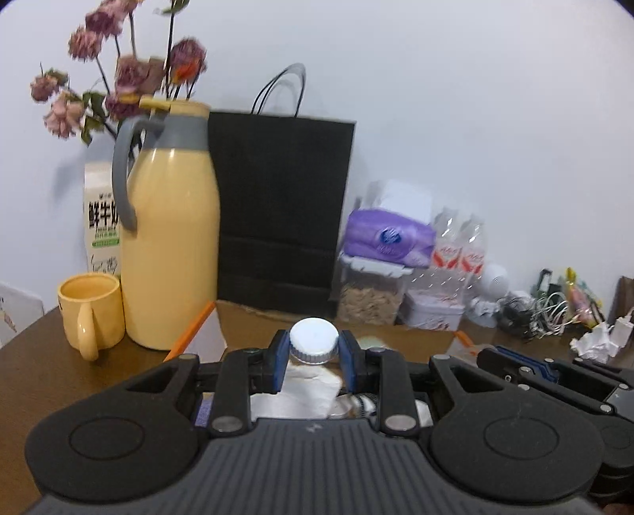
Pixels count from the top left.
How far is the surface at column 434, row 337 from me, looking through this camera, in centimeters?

36.8

